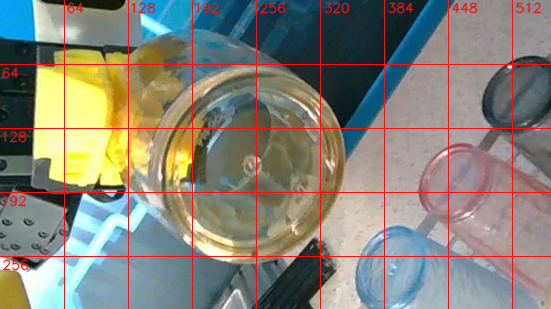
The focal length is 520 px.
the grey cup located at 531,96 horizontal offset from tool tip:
right: 7 inches
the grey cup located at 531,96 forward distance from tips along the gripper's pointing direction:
10 inches
